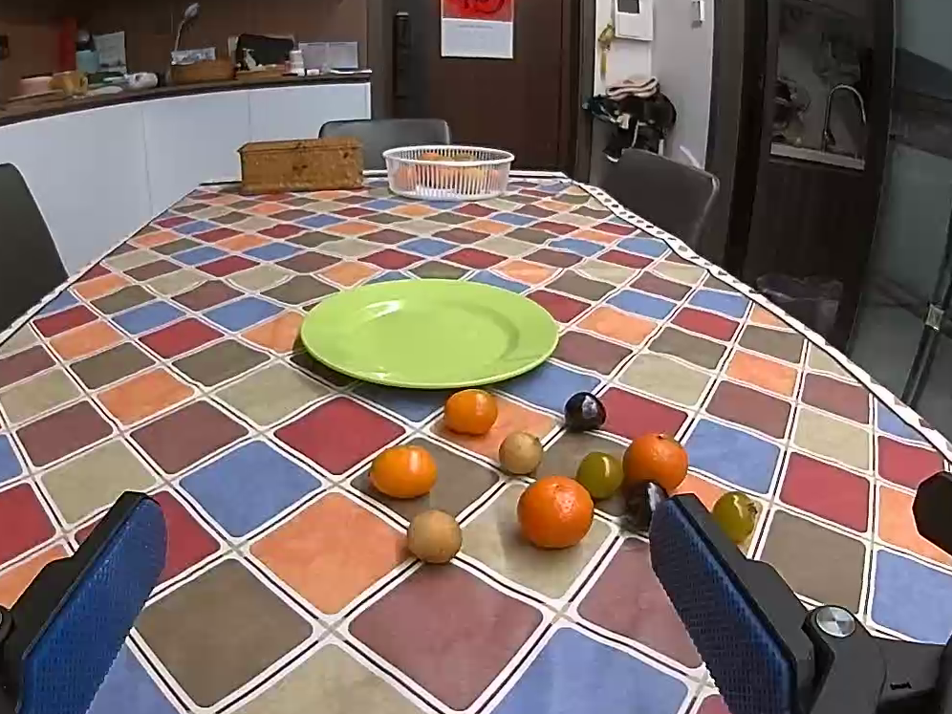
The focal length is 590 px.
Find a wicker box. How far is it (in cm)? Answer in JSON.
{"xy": [300, 162], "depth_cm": 115.3}
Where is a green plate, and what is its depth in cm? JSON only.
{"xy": [406, 334], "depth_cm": 52.4}
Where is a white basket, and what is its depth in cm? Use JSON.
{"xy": [433, 170], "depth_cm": 106.0}
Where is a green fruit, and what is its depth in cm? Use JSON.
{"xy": [597, 472], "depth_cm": 31.9}
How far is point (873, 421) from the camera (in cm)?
37.7
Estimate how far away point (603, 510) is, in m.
0.315
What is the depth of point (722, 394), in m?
0.430
